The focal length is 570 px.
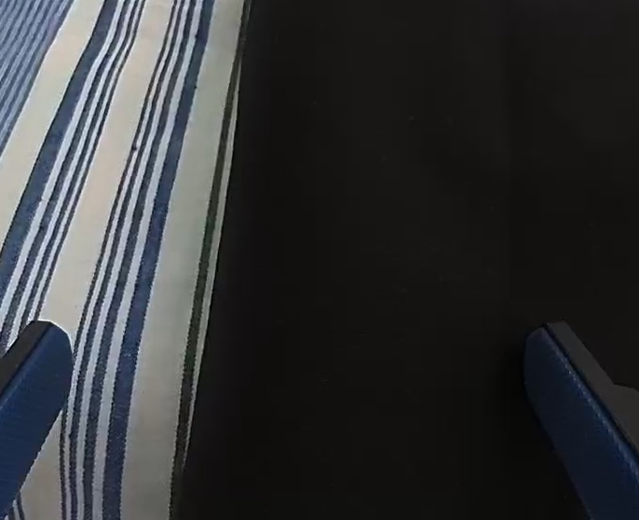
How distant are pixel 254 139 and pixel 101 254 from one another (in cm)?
5.9

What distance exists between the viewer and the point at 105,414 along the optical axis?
5.52 inches

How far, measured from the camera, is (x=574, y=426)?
0.093 metres

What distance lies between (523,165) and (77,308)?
4.86 inches

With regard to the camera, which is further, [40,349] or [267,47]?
[267,47]

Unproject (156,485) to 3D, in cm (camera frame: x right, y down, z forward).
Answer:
(-4.1, 5.9, 13.7)

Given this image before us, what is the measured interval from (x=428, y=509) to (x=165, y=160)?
12.7cm

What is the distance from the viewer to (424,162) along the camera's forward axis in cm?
13.2

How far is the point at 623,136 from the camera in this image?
13.7cm

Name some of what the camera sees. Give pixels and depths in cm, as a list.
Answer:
- black pants (563, 203): 13.0 cm
- striped bedspread (4, 35): 19.9 cm

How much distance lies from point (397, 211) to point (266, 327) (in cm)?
3.8

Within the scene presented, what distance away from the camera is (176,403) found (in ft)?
0.471

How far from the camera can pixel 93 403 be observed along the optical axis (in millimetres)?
141

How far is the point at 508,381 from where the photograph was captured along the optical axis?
117mm

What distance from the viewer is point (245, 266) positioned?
5.01 inches

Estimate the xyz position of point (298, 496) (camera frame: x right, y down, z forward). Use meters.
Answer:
(-0.004, 0.048, 0.110)

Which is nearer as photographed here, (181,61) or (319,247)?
(319,247)

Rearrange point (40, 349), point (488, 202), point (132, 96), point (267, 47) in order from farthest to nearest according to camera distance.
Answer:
point (132, 96) > point (267, 47) > point (488, 202) > point (40, 349)
